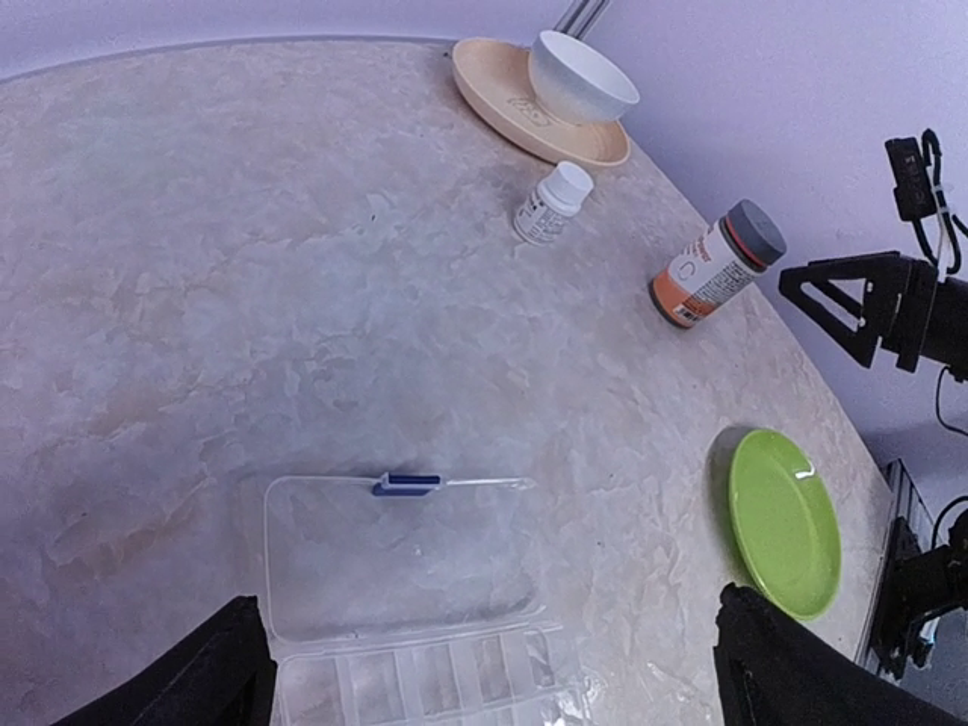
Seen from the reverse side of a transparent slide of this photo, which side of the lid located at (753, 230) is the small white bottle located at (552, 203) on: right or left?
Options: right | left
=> right
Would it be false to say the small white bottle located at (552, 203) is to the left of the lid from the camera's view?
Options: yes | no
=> no
